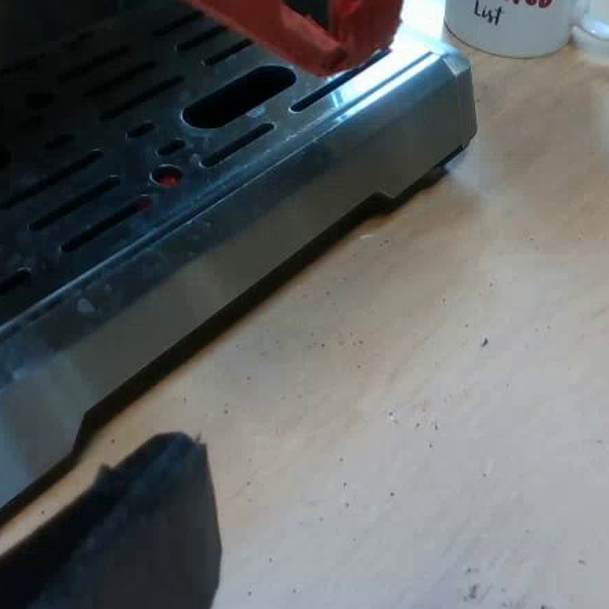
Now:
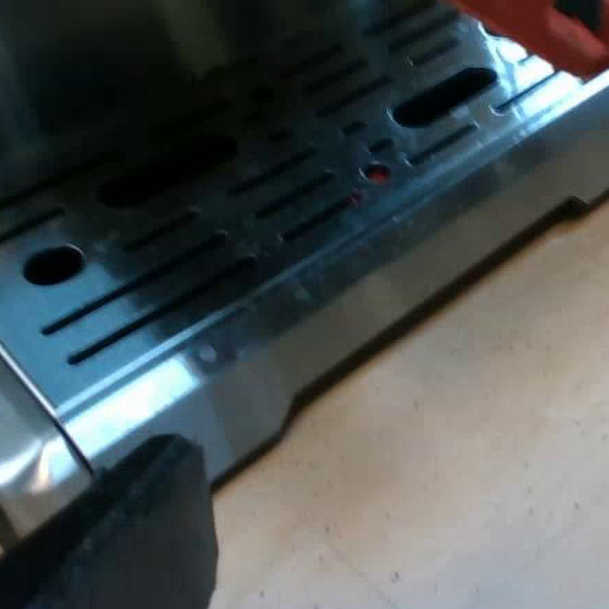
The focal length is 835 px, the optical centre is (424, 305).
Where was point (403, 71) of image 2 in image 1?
[195, 70]
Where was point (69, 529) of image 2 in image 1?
on the gripper
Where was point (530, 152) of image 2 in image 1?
[330, 149]
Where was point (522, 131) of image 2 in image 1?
[320, 129]
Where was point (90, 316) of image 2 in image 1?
out of view
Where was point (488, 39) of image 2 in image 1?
hidden
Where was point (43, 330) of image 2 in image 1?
out of view
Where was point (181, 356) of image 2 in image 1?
out of view
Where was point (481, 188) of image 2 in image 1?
[280, 187]
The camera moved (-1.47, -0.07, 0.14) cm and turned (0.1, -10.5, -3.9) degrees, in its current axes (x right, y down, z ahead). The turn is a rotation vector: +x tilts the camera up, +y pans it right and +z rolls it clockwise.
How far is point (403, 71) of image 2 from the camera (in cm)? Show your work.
Same point in image 1: (195, 70)
Lens distortion: small
Corrected for the turn = (195, 70) rotated by (-0.1, 10.5, 3.9) degrees = (369, 69)
Parallax in x = 369 - 403 = -34 px
Pixels from centre = 369 - 424 = -55 px
Depth = (focal length · move right - pixels from centre · move ahead) / parallax = (835 · (-1.47) - (-55) · 0.14) / (-34) = (-1227.45 - (-7.7)) / (-34) = -1219.75 / (-34) = 35.9 cm
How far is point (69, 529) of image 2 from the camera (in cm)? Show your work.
Same point in image 1: it moves with the camera, so can't triangulate
Estimated depth ≈ 9.1 cm
